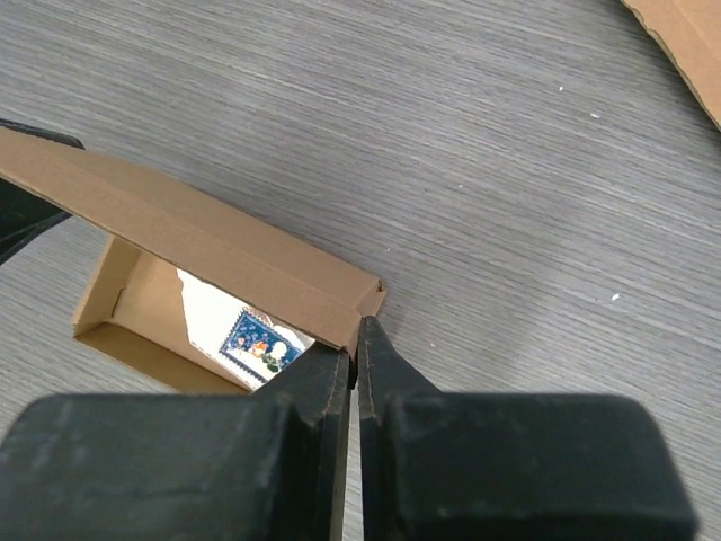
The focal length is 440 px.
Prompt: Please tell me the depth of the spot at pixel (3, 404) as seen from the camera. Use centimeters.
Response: 25.2 cm

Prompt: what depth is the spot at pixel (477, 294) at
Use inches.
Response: 8.7 in

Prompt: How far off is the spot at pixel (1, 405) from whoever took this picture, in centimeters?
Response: 25.2 cm

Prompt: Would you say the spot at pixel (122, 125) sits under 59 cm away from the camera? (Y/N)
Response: Y

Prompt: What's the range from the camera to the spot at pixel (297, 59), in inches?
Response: 9.5 in

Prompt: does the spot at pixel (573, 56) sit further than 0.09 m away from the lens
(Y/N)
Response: Y

